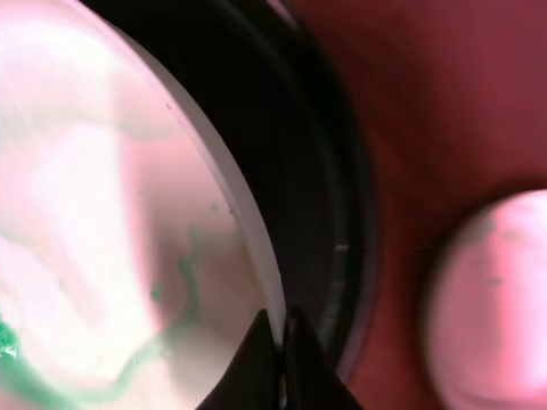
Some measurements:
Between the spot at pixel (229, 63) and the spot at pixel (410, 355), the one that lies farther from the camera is the spot at pixel (410, 355).
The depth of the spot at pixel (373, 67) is 0.24 metres.
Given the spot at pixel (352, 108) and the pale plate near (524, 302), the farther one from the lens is the pale plate near (524, 302).
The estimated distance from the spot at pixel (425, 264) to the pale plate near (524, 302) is 0.10 metres.
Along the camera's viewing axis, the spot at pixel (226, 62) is 0.20 metres out.
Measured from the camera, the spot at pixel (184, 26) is 0.19 metres away.
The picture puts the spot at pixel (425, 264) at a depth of 0.26 metres.
